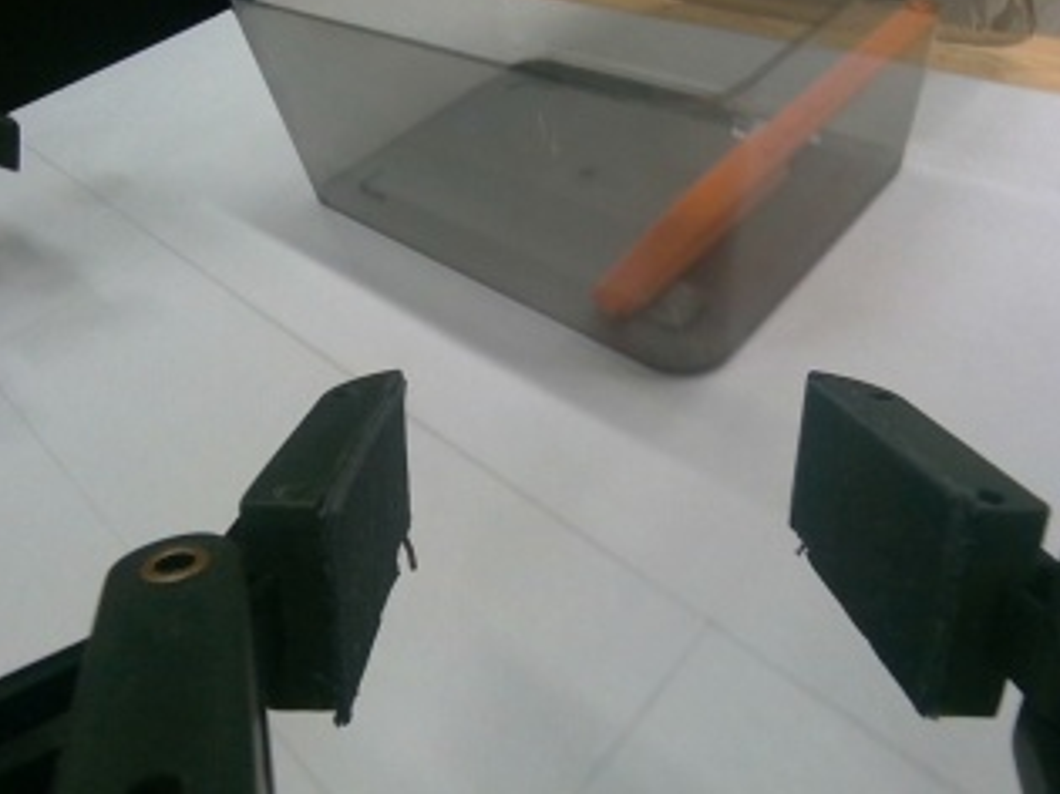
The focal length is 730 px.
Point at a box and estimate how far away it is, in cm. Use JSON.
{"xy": [620, 146], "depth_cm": 18.9}
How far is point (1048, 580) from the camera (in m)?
0.070
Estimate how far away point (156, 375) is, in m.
0.289
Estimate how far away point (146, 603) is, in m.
0.060
